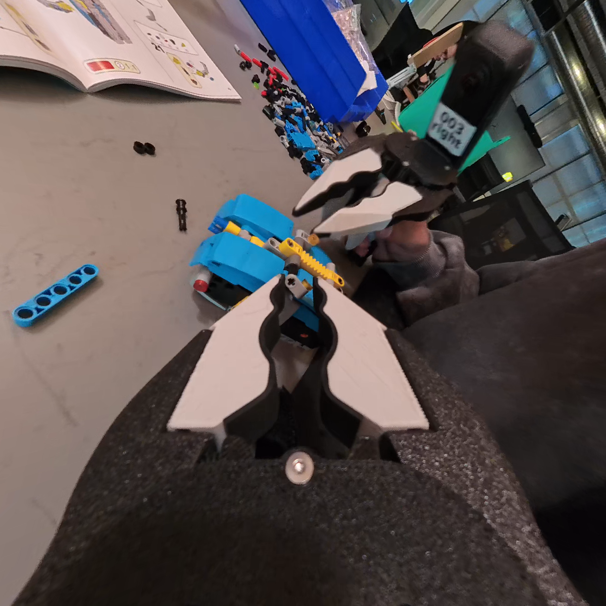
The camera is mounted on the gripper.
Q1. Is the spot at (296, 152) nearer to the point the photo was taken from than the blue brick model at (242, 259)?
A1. No

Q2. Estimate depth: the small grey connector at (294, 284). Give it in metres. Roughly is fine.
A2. 0.15 m

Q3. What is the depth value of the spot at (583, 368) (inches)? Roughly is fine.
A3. 7 in

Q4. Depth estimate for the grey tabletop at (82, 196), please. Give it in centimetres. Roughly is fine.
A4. 15 cm

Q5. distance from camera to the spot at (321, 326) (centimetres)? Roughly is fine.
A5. 11 cm

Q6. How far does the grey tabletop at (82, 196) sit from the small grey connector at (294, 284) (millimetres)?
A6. 136 mm

